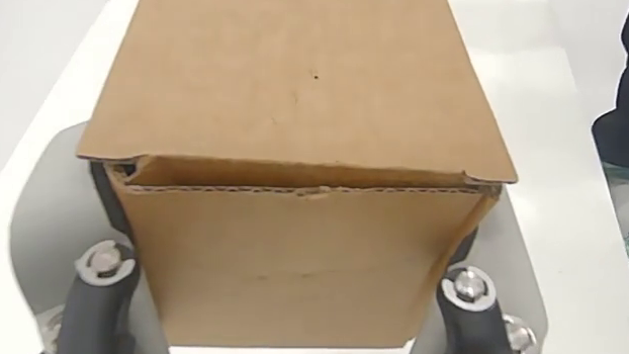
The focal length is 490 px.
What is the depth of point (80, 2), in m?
1.943
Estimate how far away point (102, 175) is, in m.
0.093
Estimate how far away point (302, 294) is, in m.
0.120
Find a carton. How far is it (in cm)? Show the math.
Location: (291, 129)
Edge pixels: (79, 147), (508, 155)
Span in pixels = √((508 - 79)² + (155 - 147)²) = 429 px
Real span ≈ 8.0 cm
Depth = focal length × real span / span in pixels = 490 × 8.0 / 429 = 9.1 cm
